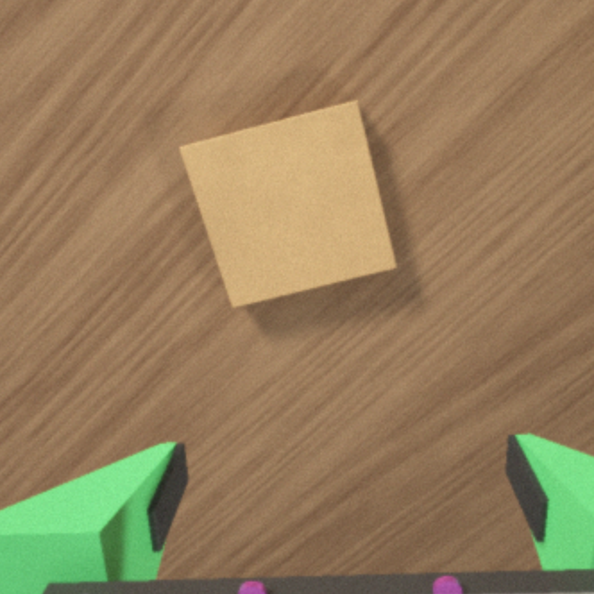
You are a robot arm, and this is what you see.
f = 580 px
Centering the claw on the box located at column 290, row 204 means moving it 34 millimeters left and 22 millimeters up.
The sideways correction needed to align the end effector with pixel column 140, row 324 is 151 millimeters left.
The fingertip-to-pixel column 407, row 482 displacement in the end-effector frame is 54 millimeters right, 214 millimeters down and 272 millimeters forward.
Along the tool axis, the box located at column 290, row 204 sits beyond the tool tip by 250 millimeters.
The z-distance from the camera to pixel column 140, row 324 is 433 millimeters.
